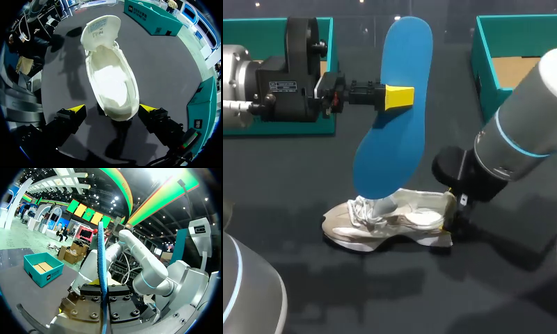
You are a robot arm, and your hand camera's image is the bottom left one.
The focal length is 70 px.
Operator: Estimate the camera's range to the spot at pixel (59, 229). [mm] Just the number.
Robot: 4337
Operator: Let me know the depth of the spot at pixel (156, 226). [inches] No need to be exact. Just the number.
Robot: 219
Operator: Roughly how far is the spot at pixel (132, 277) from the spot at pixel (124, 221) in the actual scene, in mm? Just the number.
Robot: 5171
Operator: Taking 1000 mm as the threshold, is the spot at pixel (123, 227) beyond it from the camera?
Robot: yes
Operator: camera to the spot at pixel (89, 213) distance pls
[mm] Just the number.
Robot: 6507
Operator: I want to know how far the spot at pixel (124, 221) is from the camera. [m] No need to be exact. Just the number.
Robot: 6.10
